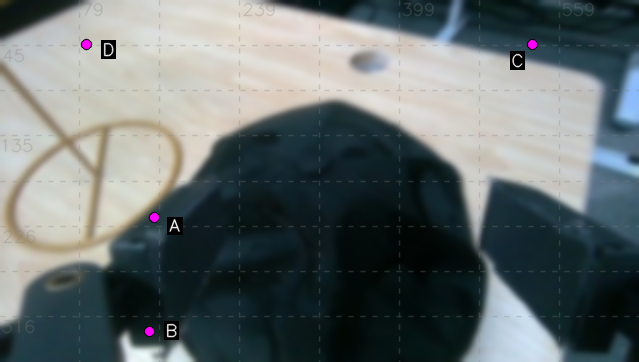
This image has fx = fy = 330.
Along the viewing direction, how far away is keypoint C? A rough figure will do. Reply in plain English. About 1578 mm.
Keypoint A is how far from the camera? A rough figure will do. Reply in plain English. Its depth is about 71 mm.
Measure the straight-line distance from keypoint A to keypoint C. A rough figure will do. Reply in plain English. Looks like 1967 mm.
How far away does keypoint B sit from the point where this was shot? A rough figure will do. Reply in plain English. I'd estimate 66 mm.
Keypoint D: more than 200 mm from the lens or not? yes
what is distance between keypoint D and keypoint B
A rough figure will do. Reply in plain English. I get 592 mm.
